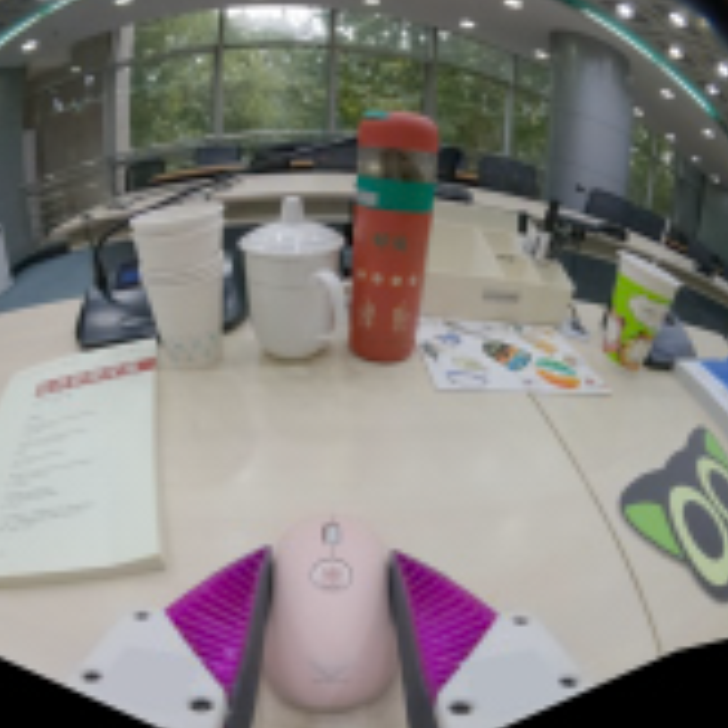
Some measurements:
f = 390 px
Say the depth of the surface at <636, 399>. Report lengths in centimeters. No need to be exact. about 36 centimetres
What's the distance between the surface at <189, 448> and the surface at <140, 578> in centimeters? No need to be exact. about 10 centimetres
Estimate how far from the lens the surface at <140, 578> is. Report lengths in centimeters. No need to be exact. about 16 centimetres
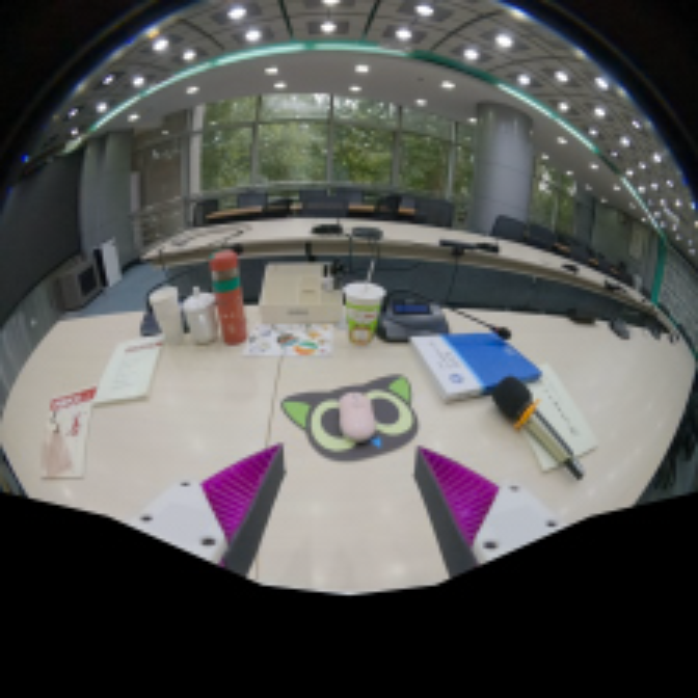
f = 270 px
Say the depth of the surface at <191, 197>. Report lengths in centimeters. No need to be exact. about 401 centimetres
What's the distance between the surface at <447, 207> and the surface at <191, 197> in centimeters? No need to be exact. about 457 centimetres
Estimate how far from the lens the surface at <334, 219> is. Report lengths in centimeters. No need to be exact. about 232 centimetres
